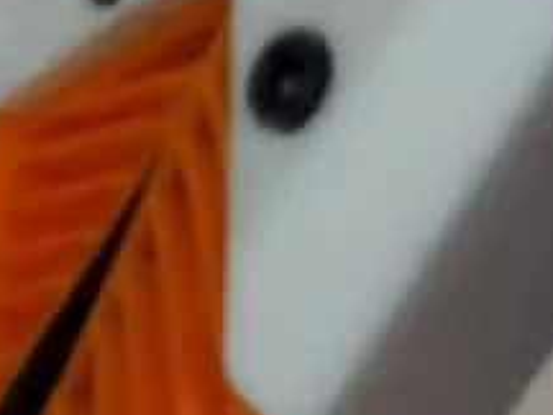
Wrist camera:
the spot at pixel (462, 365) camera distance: 11 centimetres
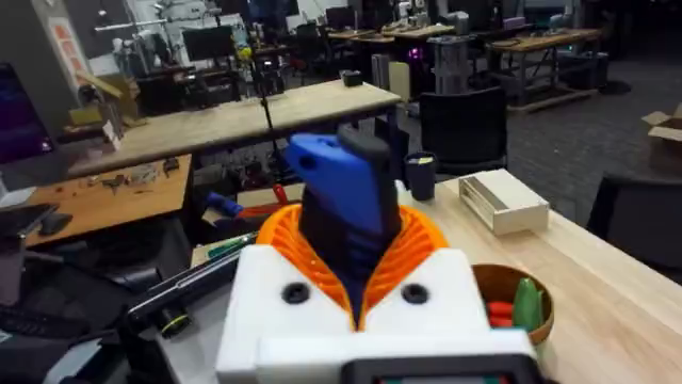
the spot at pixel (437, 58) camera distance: 416 centimetres
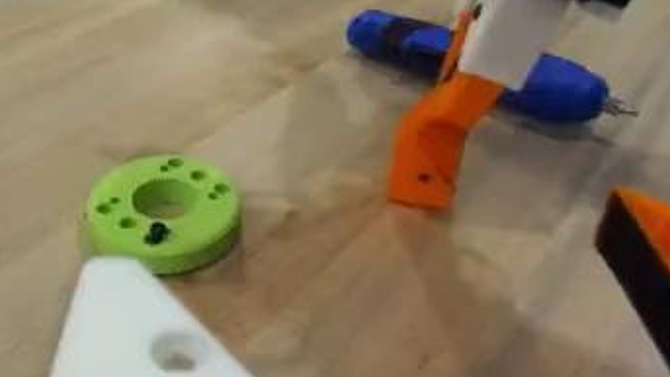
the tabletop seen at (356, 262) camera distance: 41 centimetres
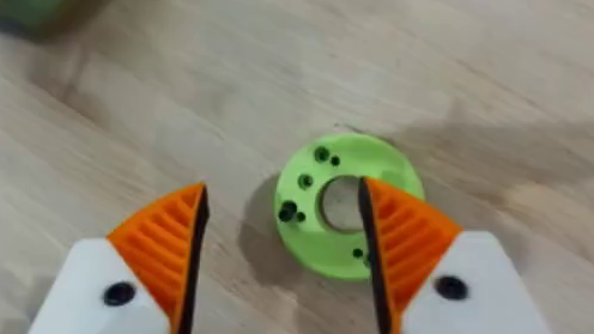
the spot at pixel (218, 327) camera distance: 29 centimetres
